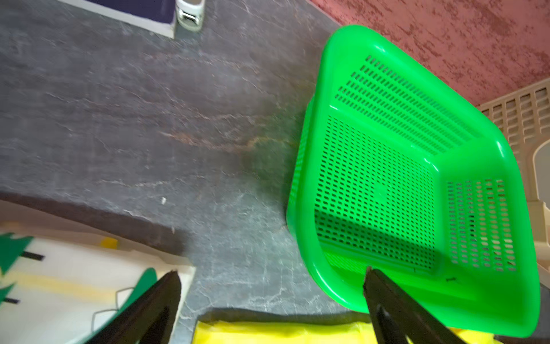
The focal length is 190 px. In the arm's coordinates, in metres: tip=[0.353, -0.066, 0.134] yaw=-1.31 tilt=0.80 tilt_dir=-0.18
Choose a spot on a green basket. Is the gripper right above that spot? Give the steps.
Green basket: at (407, 199)
Spot straight below the gripper: (225, 248)
Offset right in the image ≈ 0.299 m
Offset up in the image ≈ 0.059 m
Image right, in the arm's axes = (cos(yaw), sin(yaw)) = (cos(-1.31), sin(-1.31)) = (0.258, -0.966)
Image up, in the arm's axes = (-sin(yaw), cos(yaw)) = (0.966, 0.258)
Move = offset right × image right + offset up × image up = 0.299 × (0.258, -0.966) + 0.059 × (0.966, 0.258) = (0.134, -0.274) m
Goal = tip + move = (0.353, -0.066) + (0.134, -0.274) = (0.487, -0.340) m
Distance to move = √(0.134² + (-0.274)²) = 0.305 m
Lined up (within 0.02 m)? 0.305 ≥ 0.02, so no
